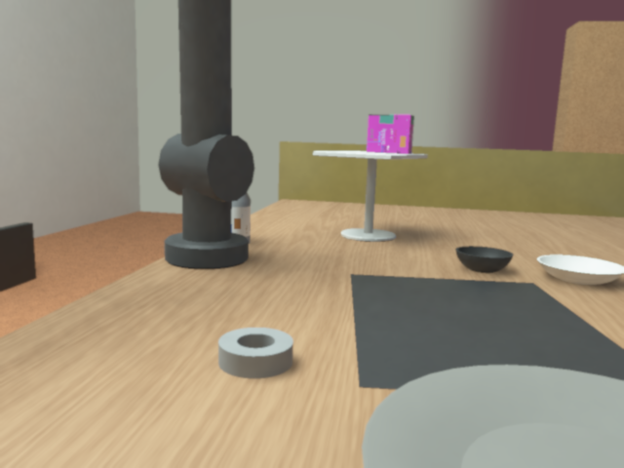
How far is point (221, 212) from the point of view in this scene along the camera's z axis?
74.9 cm

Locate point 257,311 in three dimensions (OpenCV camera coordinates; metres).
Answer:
(-0.059, 0.085, 0.561)

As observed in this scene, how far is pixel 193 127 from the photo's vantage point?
717mm

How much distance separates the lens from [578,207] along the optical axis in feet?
4.881

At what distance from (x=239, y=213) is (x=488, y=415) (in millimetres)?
620

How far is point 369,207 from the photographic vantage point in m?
1.010

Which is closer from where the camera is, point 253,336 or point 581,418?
point 581,418

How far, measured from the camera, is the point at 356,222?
120.4cm

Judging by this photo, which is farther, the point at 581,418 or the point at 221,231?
the point at 221,231

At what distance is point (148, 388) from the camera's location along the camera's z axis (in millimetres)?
382

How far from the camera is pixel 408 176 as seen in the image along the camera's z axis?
5.084ft

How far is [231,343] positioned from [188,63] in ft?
1.444

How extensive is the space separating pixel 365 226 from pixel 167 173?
1.397 feet

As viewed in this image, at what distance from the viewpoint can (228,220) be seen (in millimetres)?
764

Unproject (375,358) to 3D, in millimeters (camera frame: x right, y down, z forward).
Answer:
(56, 109, 450)

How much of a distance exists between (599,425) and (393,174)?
4.108 feet

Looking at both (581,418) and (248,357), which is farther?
(248,357)
